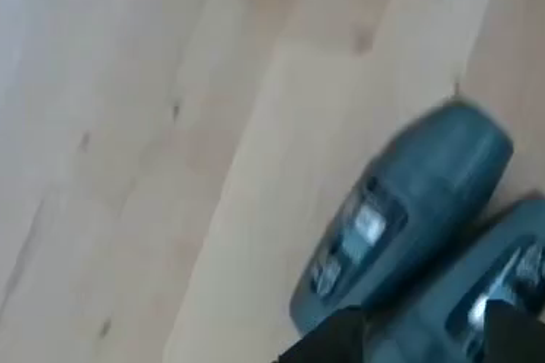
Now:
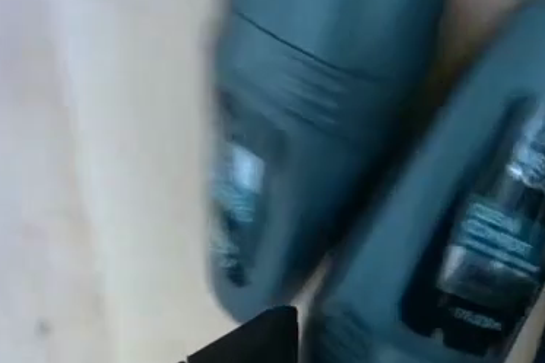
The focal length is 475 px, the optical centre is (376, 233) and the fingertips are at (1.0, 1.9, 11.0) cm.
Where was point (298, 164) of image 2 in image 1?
[405, 234]
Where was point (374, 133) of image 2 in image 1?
[444, 235]
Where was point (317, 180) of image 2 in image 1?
[412, 247]
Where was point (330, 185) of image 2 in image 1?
[416, 253]
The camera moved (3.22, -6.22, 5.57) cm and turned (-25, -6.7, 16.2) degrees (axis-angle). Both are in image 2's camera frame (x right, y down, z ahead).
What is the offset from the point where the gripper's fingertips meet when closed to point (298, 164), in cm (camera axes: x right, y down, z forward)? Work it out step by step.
In image 1: (405, 234)
Lens distortion: small
With the camera's turn undone = (405, 234) rotated by (25, 6.7, -16.2) degrees = (435, -4)
Disparity in y = -4 - 164 = -168 px
Pixels from centre = -4 - 233 = -237 px
Depth = (focal length · move down - pixels from centre · move ahead) / disparity = (475 · (-6.22) - (-237) · 5.57) / (-168) = (-2954.5 - (-1320.09)) / (-168) = -1634.41 / (-168) = 9.7 cm
Right of the camera = (x - centre x) · depth / focal length = (298 - 376) · 9.7 / 475 = -1.6 cm
Down from the camera = (y - centre y) · depth / focal length = (164 - 233) · 9.7 / 475 = -1.4 cm
From the fingertips = (right, down, depth) - fingertips = (-1.6, -1.4, 9.7) - (1.0, 1.9, 11.0) = (-2.6, -3.3, -1.3) cm
If I closed now, would that point be between the fingertips? no
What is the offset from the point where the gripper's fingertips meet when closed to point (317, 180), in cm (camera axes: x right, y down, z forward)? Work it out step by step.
In image 1: (412, 247)
Lens distortion: small
With the camera's turn undone = (412, 247) rotated by (25, 6.7, -16.2) degrees = (446, 8)
Disparity in y = 8 - 180 = -172 px
Pixels from centre = 8 - 233 = -225 px
Depth = (focal length · move down - pixels from centre · move ahead) / disparity = (475 · (-6.22) - (-225) · 5.57) / (-172) = (-2954.5 - (-1253.25)) / (-172) = -1701.25 / (-172) = 9.9 cm
Right of the camera = (x - centre x) · depth / focal length = (317 - 376) · 9.9 / 475 = -1.2 cm
Down from the camera = (y - centre y) · depth / focal length = (180 - 233) · 9.9 / 475 = -1.1 cm
From the fingertips = (right, down, depth) - fingertips = (-1.2, -1.1, 9.9) - (1.0, 1.9, 11.0) = (-2.2, -3.0, -1.1) cm
If I closed now, would that point be between the fingertips? no
